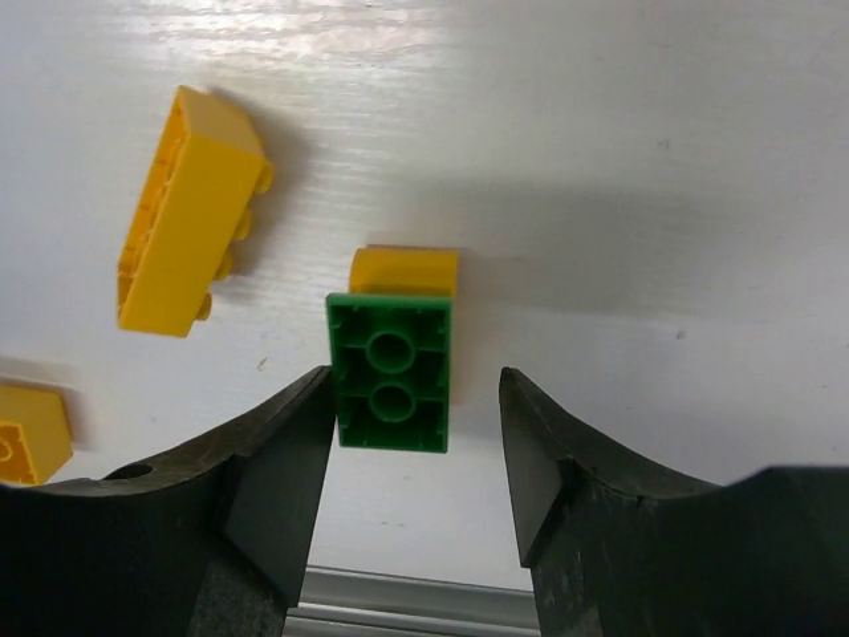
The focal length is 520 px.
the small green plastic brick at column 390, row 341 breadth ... 3 cm
